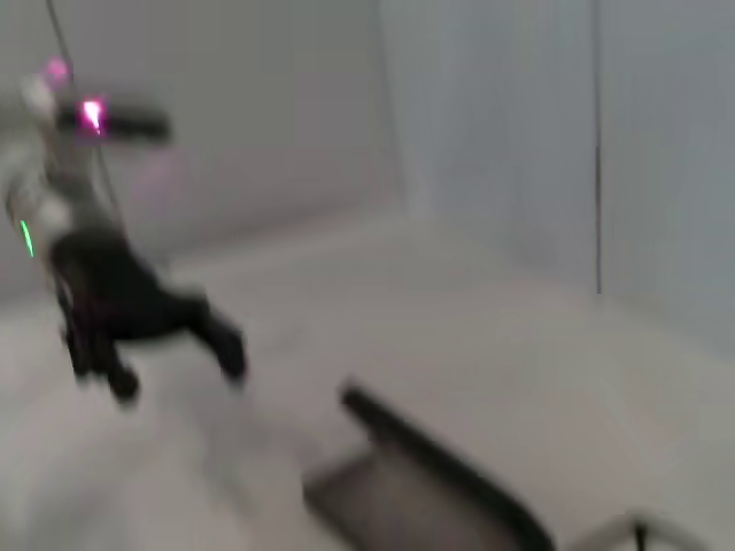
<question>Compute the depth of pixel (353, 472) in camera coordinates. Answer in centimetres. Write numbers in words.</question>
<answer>Fifty centimetres</answer>
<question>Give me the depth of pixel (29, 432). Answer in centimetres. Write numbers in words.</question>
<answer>Fifty-five centimetres</answer>
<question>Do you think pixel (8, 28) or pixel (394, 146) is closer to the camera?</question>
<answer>Pixel (8, 28)</answer>
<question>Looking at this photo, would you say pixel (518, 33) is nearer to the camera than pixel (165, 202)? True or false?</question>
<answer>True</answer>
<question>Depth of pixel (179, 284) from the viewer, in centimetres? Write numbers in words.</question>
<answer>Seventy-seven centimetres</answer>
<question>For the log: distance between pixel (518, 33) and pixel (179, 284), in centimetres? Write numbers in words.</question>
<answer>Forty-four centimetres</answer>
